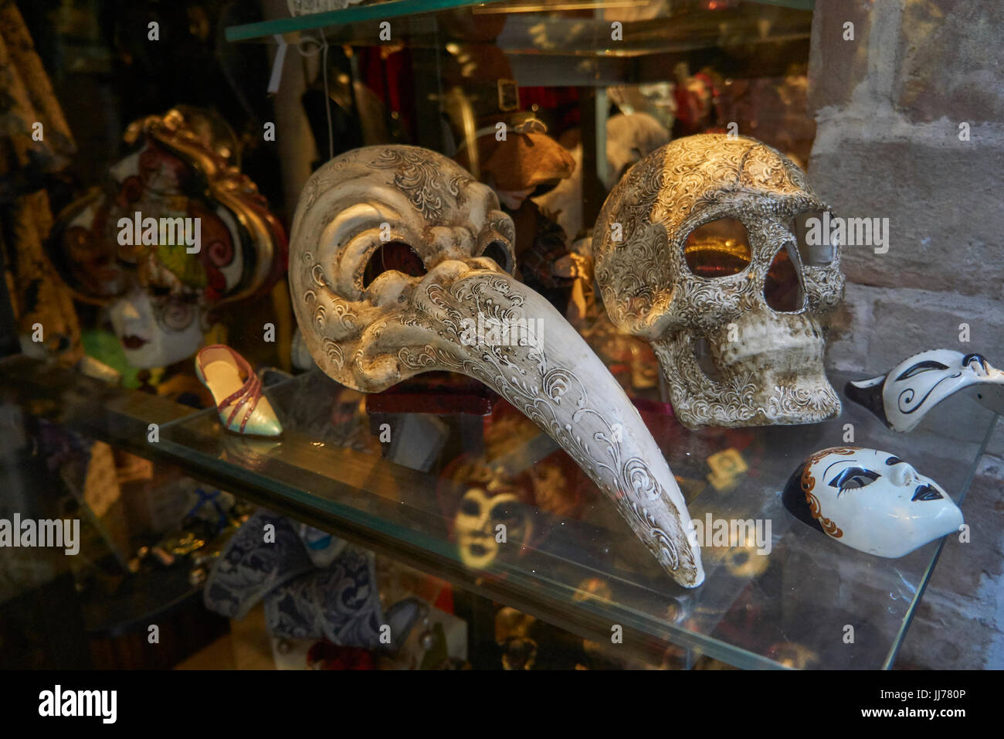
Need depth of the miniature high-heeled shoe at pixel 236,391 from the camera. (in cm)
80.2 cm.

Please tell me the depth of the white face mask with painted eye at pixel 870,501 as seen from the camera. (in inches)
22.9 in.

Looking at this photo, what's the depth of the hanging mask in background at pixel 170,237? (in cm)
90.4 cm.

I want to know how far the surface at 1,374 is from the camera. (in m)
0.921 m.

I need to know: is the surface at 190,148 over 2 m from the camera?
No.

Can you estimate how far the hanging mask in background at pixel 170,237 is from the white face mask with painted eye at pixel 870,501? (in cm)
62.8 cm.

